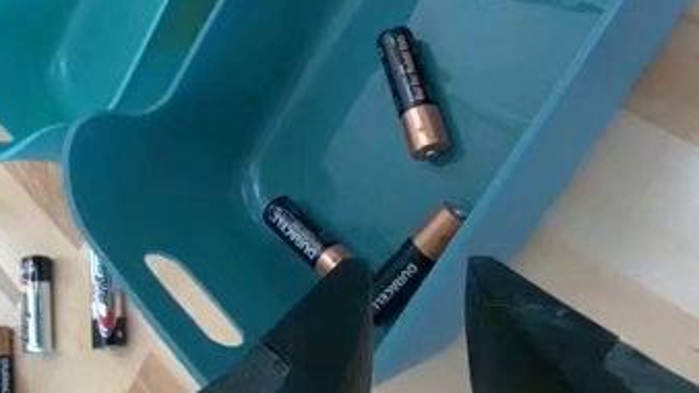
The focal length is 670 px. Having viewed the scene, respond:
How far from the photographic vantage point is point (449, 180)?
0.771 feet

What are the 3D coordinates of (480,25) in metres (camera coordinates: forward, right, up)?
(0.237, 0.047, 0.061)

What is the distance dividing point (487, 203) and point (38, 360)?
290 millimetres

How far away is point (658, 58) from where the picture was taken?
0.681 ft

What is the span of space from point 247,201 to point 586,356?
0.710 feet

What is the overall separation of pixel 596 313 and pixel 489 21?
0.346 feet

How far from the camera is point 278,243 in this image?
0.27 meters

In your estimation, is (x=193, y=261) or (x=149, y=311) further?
(x=193, y=261)

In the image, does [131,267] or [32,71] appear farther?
[32,71]

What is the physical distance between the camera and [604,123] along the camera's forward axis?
0.664 feet

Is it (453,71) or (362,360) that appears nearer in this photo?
(362,360)

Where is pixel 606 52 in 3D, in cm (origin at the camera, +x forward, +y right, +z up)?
(15.1, 5.8, 3.2)

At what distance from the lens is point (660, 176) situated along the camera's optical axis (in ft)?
0.66

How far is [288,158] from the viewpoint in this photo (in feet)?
0.90

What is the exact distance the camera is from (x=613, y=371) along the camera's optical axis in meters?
0.07

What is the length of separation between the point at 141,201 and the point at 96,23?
0.17 metres

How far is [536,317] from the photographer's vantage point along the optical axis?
0.08m

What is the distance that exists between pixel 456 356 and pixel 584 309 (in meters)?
0.05

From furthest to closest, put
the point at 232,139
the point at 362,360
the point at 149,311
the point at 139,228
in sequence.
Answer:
the point at 232,139, the point at 139,228, the point at 149,311, the point at 362,360

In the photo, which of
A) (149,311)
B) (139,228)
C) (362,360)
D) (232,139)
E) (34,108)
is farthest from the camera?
(34,108)

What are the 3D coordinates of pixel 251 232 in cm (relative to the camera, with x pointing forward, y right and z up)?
(26.7, -3.9, -1.4)

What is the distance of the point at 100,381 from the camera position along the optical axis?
0.32m

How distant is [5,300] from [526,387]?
362 millimetres
